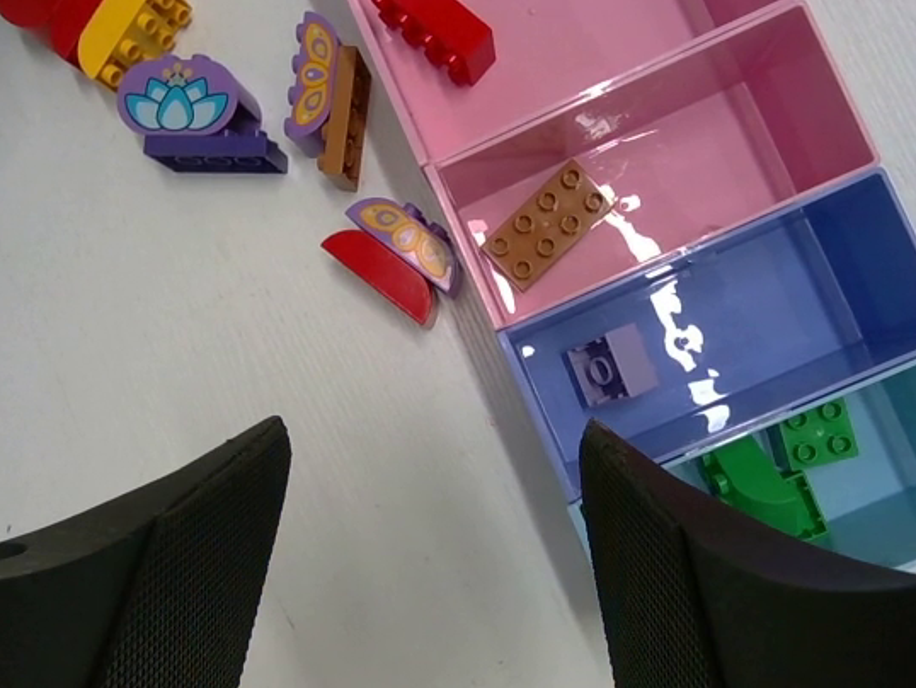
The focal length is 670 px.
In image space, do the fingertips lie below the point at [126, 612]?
No.
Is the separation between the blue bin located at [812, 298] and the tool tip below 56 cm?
Yes.
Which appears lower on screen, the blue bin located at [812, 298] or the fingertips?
The fingertips.
